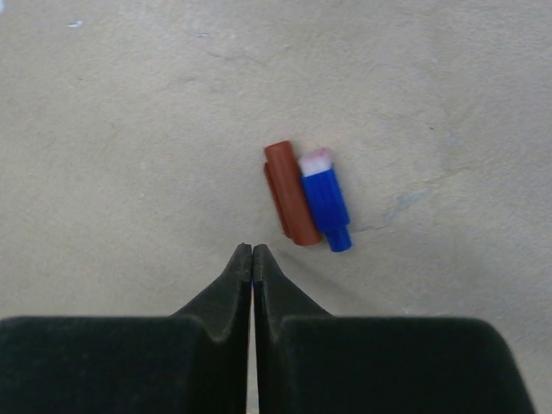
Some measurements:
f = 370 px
**Determine whether point <266, 147> is located at a distance greater than 65 millimeters from the camera.**
yep

**Guess how far point <517, 266> is from the lens. Reply in plain English.**
It's about 148 millimeters away.

**I'd like to know which is nearer the camera: point <281, 291> or point <335, 232>. Reply in plain English.**
Going with point <281, 291>.

**Point <360, 161>: less than 310 millimeters from camera?**
yep

**Range to point <395, 359>? Reply in plain English.**
I'd say 33 millimeters.

**What's the camera depth reading for point <210, 261>? Reply in plain English.**
Estimated at 170 millimeters.

